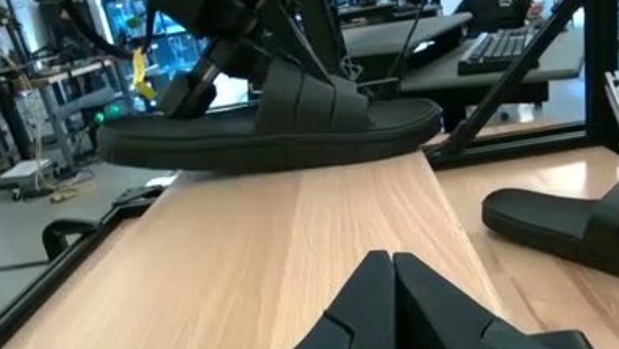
real distance pixel (532, 102) to pixel (505, 179) (cm) = 32.1
real distance pixel (513, 141) to pixel (5, 104) (cm) = 426.5
pixel (450, 345)-to-pixel (532, 102) depth gap (cm) = 83.3
pixel (505, 179) depth from viewpoint (cm) = 64.9
pixel (5, 104) depth (from camera) (cm) = 405.3
